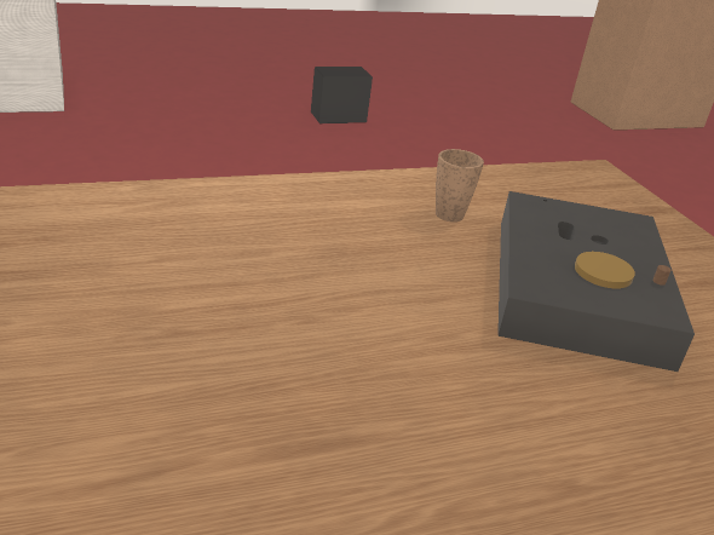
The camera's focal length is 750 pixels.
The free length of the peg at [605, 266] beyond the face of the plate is 7 millimetres.
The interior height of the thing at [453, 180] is 64 millimetres.
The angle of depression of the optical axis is 32 deg.
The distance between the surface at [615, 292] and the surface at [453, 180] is 217 millimetres.
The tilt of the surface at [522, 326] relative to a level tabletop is 90 deg.
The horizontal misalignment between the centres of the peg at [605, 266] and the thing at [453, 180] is 203 millimetres.
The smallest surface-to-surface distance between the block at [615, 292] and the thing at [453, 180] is 36 millimetres.
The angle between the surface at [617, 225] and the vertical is 90 deg.
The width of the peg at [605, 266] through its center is 53 millimetres.
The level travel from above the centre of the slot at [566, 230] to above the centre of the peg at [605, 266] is 78 millimetres.
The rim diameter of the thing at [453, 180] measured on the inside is 44 millimetres.
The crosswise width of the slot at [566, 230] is 17 millimetres.
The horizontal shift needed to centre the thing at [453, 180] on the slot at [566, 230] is 136 millimetres.
